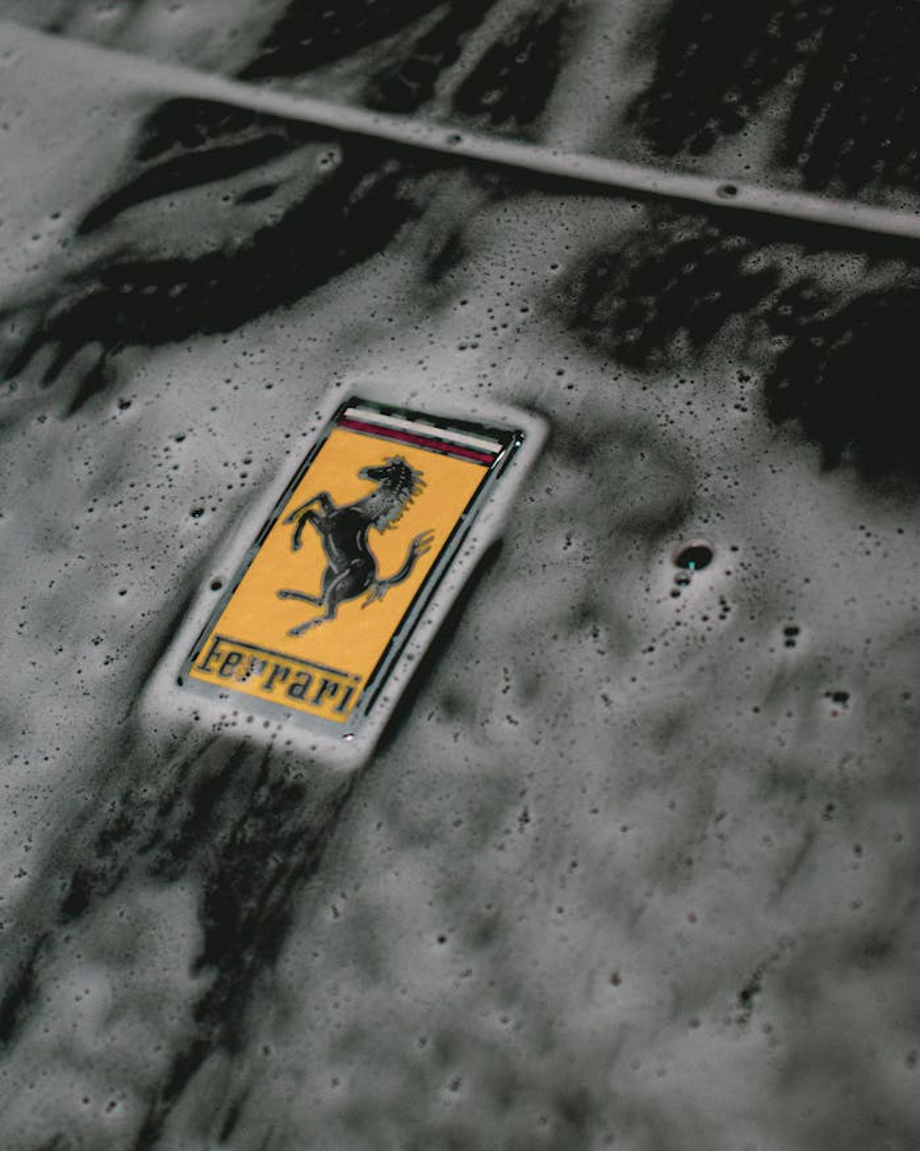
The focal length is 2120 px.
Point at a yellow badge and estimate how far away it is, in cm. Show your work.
Location: (348, 559)
Edge pixels: (249, 693), (454, 420)
Apparent span = √((454 − 249)² + (693 − 420)²) = 341 px
Real span ≈ 8.2 cm
Distance from the camera = focal length × real span ÷ apparent span = 2120 × 8.2 ÷ 341 = 51.0 cm
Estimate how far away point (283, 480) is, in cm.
53.1
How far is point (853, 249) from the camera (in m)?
0.543
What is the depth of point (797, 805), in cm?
46.3
